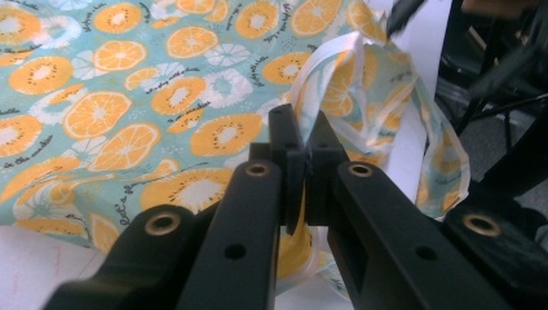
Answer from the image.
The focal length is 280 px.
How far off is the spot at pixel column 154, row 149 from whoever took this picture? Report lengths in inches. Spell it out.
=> Nine inches
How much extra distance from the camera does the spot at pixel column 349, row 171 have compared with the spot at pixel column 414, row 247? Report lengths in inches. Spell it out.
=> One inch
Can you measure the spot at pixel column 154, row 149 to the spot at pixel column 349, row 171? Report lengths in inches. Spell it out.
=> Seven inches
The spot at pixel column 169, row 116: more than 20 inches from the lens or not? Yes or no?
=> No
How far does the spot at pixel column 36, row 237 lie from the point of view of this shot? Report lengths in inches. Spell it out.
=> Seven inches
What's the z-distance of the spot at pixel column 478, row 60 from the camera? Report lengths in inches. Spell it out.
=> Thirty inches
